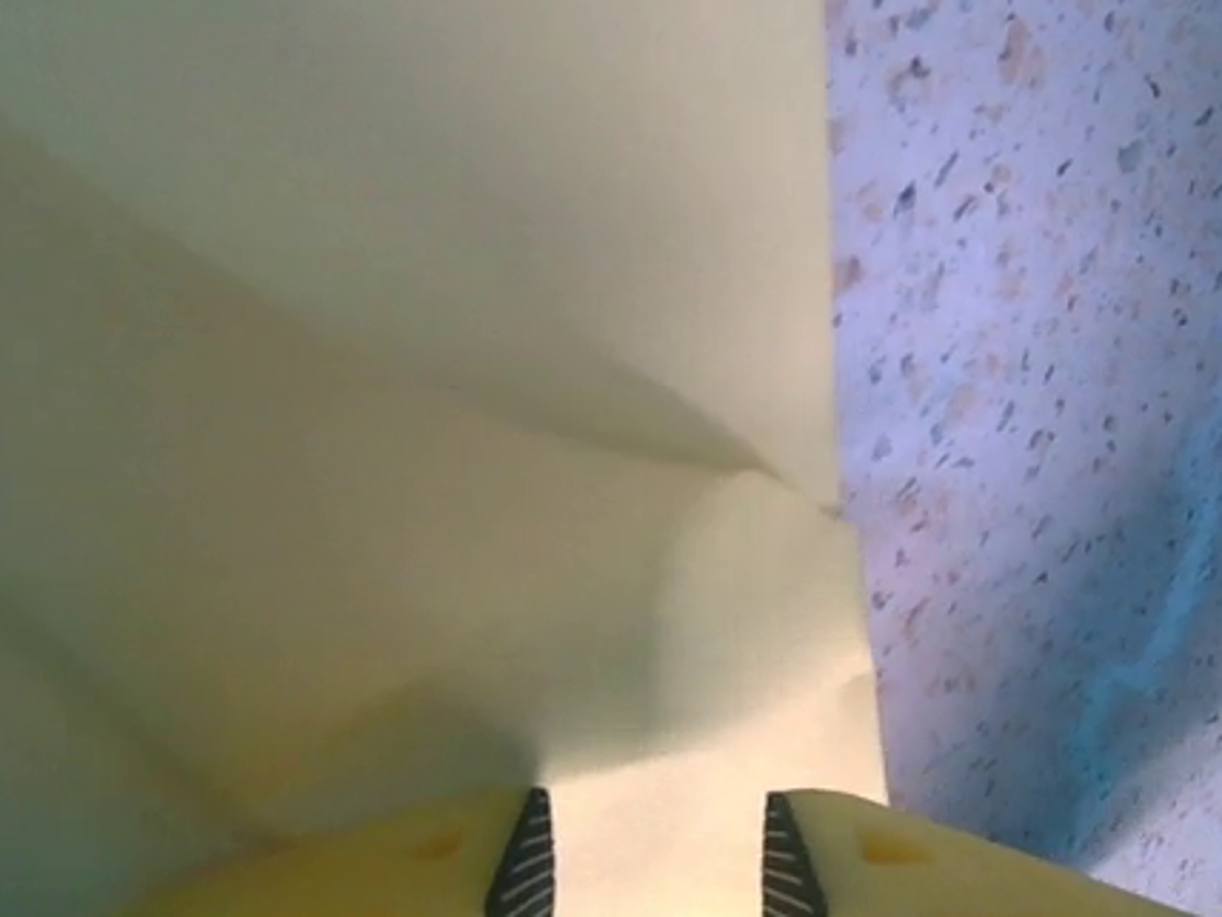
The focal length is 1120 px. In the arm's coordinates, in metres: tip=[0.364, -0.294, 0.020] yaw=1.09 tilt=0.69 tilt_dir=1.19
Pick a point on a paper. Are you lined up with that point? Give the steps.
Paper: pixel (304, 318)
Going straight down, the gripper lands at: (604, 791)
Gap right in the picture ≈ -0.022 m
Gap up in the picture ≈ 0.048 m
Picture right, in the arm's axes = (cos(yaw), sin(yaw)) = (cos(1.09), sin(1.09)) = (0.462, 0.887)
Picture up, in the arm's axes = (-sin(yaw), cos(yaw)) = (-0.887, 0.462)
Move = gap right * picture right + gap up * picture up = -0.022 * (0.462, 0.887) + 0.048 * (-0.887, 0.462) = (-0.053, 0.003) m
Target = tip + move = (0.364, -0.294) + (-0.053, 0.003) = (0.311, -0.291) m
Length of the move = sqrt((-0.053)^2 + 0.003^2) = 0.053 m
Lined up (within 0.02 m)? 0.053 >= 0.02, so no
